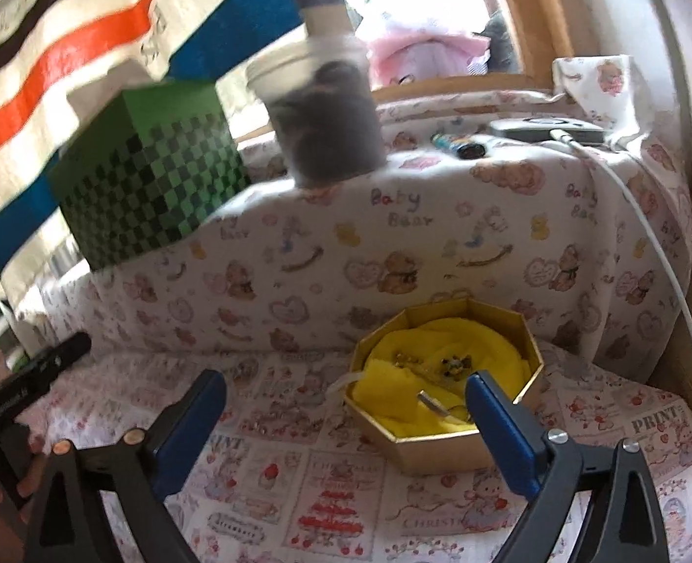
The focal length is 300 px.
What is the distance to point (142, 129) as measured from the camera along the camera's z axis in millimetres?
160

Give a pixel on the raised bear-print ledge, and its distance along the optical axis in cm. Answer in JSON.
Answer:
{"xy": [447, 231], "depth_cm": 17.9}

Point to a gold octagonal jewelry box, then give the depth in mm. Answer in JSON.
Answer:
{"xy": [452, 452], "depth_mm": 126}

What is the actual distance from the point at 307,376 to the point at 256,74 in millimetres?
240

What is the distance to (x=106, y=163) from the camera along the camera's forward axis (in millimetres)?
170

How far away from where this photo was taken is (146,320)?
303 mm

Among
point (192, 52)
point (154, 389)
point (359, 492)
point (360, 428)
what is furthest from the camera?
point (154, 389)

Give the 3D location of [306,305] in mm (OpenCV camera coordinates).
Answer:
(-32, 19, 243)

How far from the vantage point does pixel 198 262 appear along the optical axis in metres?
0.239

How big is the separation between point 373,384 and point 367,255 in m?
0.089

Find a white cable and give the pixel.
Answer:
(668, 271)

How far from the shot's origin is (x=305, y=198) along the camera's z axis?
0.194 metres

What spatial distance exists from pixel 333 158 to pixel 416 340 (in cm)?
14.3

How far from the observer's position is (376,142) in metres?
0.201

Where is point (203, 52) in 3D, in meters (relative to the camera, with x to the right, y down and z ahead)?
(-0.139, -0.224, 0.204)

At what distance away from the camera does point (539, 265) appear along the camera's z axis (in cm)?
17.9

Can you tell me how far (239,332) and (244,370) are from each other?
38mm

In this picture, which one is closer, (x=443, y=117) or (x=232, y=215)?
(x=232, y=215)

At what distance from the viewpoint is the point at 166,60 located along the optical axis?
22.9 cm

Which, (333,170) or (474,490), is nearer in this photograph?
(474,490)
